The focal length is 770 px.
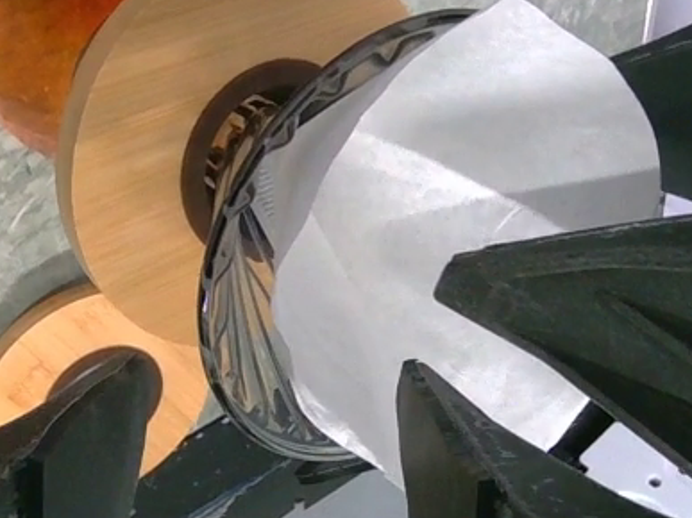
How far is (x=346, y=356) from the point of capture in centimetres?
15.7

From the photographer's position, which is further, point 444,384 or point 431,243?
point 431,243

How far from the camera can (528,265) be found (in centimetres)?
15.4

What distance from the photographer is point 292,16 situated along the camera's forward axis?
205 millimetres

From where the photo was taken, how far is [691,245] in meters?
0.138

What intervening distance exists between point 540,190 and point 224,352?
0.237 ft

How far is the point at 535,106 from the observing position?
0.156 m

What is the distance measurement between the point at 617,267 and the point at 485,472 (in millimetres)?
70

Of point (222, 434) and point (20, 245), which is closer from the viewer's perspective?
point (20, 245)

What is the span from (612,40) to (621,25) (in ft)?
0.039

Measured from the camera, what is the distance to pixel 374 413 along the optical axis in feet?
0.532

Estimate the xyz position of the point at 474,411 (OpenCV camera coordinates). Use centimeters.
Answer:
(1.8, 2.2, 11.1)

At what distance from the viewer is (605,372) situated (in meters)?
0.164

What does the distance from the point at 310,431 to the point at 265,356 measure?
2.1 cm

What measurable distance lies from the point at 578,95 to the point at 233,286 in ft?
0.260

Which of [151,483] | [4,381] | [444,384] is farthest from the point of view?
[151,483]

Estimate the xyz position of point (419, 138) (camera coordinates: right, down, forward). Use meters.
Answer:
(0.014, -0.023, 0.148)

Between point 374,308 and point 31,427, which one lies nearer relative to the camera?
point 31,427

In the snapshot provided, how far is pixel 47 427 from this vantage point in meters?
0.099

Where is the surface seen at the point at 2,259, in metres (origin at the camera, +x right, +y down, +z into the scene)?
(-0.150, 0.000, 0.330)

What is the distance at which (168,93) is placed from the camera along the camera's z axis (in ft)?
0.625

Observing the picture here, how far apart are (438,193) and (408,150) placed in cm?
1.1

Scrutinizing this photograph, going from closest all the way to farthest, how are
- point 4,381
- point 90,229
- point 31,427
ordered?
1. point 31,427
2. point 90,229
3. point 4,381
